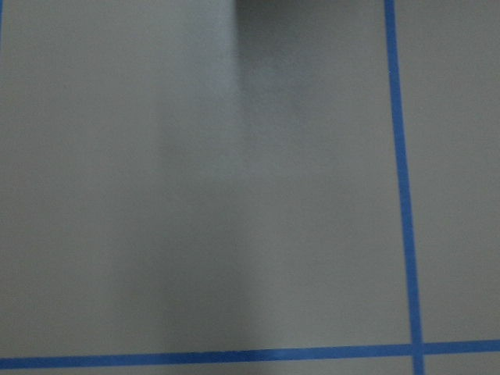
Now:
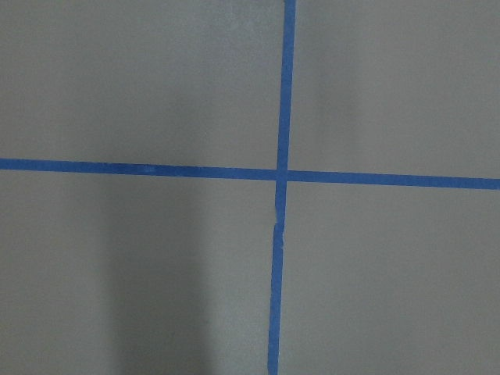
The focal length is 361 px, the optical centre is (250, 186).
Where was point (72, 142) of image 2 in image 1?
[210, 334]
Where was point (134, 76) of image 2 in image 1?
[265, 261]
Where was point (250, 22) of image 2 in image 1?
[371, 196]
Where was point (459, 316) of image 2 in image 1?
out of view
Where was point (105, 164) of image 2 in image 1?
[245, 353]
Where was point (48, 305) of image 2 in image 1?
out of view
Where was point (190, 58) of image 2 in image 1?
[317, 237]
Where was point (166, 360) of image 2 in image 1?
out of view
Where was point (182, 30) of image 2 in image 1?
[307, 211]
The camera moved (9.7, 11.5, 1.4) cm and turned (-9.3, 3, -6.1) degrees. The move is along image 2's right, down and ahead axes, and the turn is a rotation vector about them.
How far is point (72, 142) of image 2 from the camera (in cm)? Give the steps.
In image 1: (210, 334)
Lens distortion: small
Without the rotation = (210, 334) rotated by (9.3, -3, 6.1) degrees = (181, 265)
Shift in y = 265 - 142 = 123 px
Pixels from centre = 265 - 186 = 79 px
Depth = (focal length · move down - pixels from centre · move ahead) / shift = (361 · 11.5 - 79 · 1.4) / 123 = (4151.5 - 110.6) / 123 = 4040.9 / 123 = 32.9 cm
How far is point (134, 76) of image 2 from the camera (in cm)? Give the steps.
In image 1: (265, 261)
Lens distortion: small
Without the rotation = (265, 261) rotated by (9.3, -3, 6.1) degrees = (241, 202)
Shift in y = 202 - 76 = 126 px
Pixels from centre = 202 - 186 = 16 px
Depth = (focal length · move down - pixels from centre · move ahead) / shift = (361 · 11.5 - 16 · 1.4) / 126 = (4151.5 - 22.4) / 126 = 4129.1 / 126 = 32.8 cm
